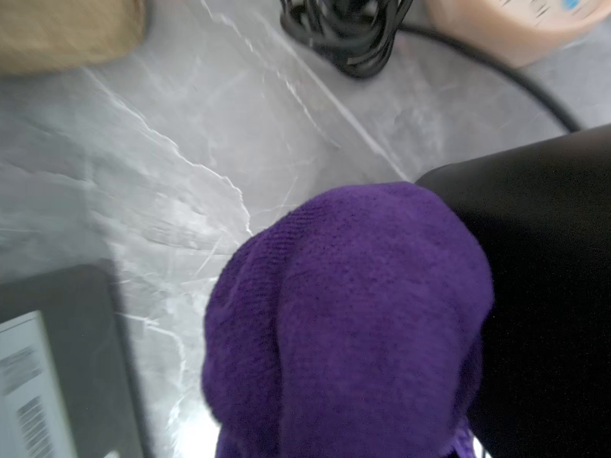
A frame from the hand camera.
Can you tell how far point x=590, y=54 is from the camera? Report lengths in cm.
Approx. 17.6 cm.
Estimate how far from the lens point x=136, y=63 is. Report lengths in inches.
Approx. 6.9 in.
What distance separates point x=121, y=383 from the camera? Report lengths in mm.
Approx. 172 mm.
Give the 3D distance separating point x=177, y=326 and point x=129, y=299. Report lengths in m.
Approx. 0.037 m.
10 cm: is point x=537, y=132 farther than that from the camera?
Yes.
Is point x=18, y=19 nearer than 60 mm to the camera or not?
No.
